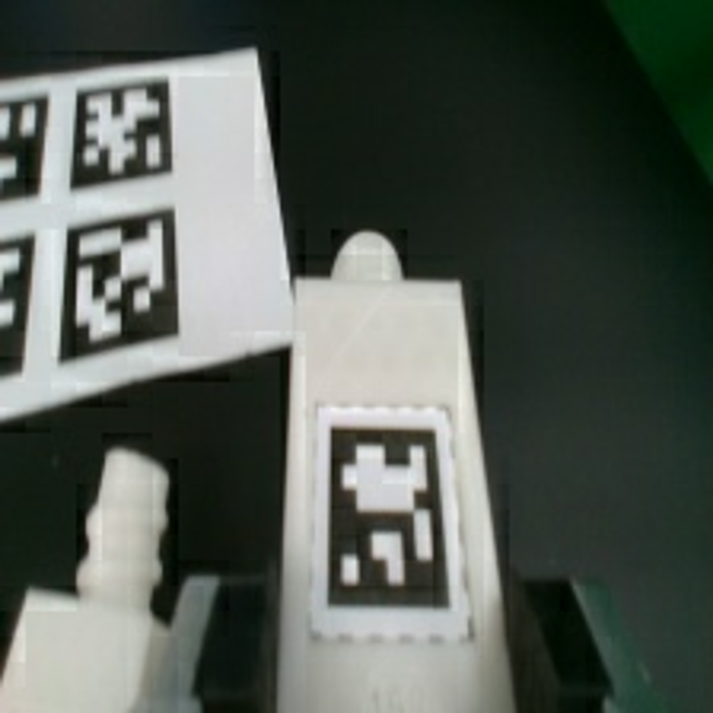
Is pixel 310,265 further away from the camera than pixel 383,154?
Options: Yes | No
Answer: No
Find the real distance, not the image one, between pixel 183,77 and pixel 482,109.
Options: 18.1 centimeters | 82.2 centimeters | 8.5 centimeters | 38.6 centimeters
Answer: 18.1 centimeters
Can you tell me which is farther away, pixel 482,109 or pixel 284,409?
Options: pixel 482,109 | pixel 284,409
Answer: pixel 482,109
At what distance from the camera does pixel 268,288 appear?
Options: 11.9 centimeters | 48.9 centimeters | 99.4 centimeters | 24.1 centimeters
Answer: 24.1 centimeters
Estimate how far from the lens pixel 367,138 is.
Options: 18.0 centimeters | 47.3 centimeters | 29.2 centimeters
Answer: 29.2 centimeters
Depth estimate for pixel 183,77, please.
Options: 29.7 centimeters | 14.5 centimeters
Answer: 29.7 centimeters
